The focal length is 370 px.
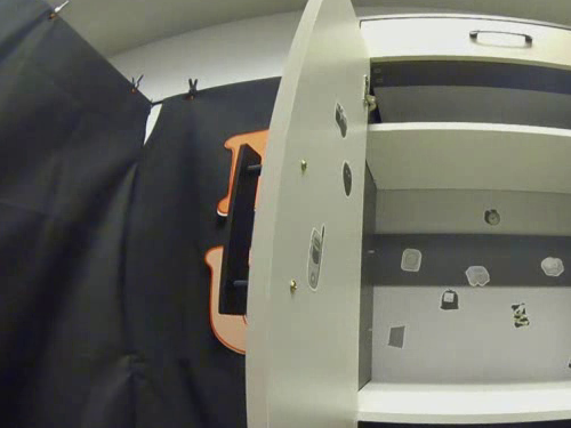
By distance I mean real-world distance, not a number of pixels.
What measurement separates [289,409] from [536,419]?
13.06 inches

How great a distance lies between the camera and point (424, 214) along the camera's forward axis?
2.434 feet

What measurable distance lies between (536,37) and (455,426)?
36.05 inches

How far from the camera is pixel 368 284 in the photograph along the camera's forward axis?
2.158ft

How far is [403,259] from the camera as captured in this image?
72.6cm

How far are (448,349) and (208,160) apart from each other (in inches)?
37.77

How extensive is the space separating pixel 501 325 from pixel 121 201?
4.020 feet

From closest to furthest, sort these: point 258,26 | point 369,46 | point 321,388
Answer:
point 321,388 < point 369,46 < point 258,26

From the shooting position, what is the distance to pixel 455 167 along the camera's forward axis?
656 millimetres

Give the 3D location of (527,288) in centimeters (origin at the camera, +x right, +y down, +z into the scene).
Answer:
(48.9, 15.6, 61.1)

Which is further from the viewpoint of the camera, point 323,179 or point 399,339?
point 399,339

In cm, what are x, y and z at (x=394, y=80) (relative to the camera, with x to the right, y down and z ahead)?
(19.9, -32.1, 68.6)

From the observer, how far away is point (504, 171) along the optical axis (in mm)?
627

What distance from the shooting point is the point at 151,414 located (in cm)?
91.8

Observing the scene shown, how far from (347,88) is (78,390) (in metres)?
1.043

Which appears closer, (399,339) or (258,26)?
(399,339)

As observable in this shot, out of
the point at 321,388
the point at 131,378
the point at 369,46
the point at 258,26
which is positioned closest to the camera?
the point at 321,388

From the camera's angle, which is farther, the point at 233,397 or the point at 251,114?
the point at 251,114

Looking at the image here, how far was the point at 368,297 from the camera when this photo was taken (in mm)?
652

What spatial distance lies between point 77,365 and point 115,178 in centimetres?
69.9

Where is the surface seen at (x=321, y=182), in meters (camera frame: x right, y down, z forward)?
(0.031, -0.033, 0.329)

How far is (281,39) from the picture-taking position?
5.071ft

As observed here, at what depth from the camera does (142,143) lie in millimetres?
1382
